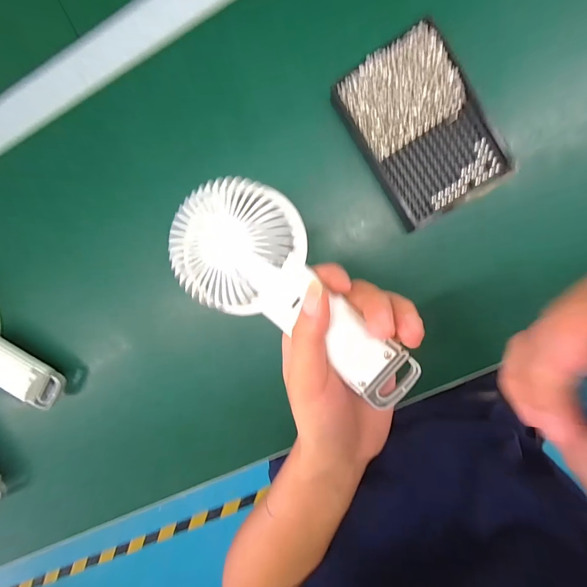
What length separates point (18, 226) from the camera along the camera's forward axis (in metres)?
0.415

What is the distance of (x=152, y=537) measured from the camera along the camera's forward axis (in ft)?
3.763

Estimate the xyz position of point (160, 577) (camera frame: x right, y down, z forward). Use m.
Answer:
(-0.504, 1.071, 1.181)

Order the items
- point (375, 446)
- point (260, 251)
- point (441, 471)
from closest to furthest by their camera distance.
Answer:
point (260, 251) < point (375, 446) < point (441, 471)

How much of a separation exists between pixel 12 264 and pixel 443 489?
0.545m

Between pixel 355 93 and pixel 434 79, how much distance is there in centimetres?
6.1

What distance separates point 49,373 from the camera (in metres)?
0.310

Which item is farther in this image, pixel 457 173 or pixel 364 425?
pixel 457 173

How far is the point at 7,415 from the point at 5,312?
141 mm

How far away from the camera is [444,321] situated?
0.293 m

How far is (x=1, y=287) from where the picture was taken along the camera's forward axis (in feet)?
1.175

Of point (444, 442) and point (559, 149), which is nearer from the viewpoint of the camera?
point (559, 149)

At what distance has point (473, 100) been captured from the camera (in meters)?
0.248

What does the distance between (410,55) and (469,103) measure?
0.060 meters

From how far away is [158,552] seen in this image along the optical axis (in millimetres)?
1162

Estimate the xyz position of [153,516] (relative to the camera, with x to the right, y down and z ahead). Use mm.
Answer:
(-504, 801, 1122)

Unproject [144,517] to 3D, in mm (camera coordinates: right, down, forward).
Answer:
(-531, 797, 1114)

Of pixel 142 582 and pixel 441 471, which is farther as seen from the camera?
pixel 142 582

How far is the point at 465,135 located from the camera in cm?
25.3

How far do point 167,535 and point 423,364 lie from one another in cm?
133.1

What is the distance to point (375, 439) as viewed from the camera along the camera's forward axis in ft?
0.699

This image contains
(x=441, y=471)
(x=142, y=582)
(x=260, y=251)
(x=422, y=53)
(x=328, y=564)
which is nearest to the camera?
(x=260, y=251)

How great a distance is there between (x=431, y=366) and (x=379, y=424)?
0.106 metres
